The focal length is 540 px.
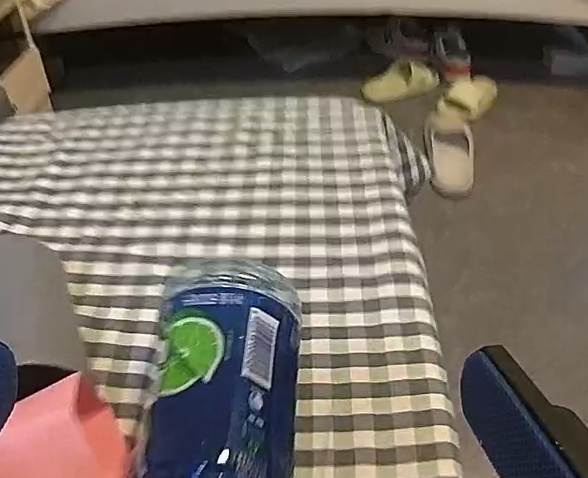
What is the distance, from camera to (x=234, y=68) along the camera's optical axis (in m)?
1.637

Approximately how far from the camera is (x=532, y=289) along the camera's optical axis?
96.3 cm

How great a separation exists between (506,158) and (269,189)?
3.390 feet

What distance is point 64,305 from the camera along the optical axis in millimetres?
257

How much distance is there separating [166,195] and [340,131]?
15.7 centimetres

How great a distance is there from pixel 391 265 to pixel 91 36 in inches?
67.14

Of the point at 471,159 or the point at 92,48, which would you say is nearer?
the point at 471,159

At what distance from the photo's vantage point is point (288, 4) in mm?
1307

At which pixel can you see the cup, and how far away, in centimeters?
(21, 301), 23.8 centimeters

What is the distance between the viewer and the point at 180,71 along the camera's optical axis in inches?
64.28

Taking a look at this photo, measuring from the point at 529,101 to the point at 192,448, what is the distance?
5.007ft

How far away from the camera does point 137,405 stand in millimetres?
267

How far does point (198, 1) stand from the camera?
1300 mm

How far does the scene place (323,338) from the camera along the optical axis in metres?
0.298

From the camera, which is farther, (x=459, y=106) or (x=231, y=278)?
(x=459, y=106)

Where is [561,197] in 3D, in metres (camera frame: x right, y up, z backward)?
(0.630, 0.085, -1.143)

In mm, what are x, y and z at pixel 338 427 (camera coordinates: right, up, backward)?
(24, -95, -258)

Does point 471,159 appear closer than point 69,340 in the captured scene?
No
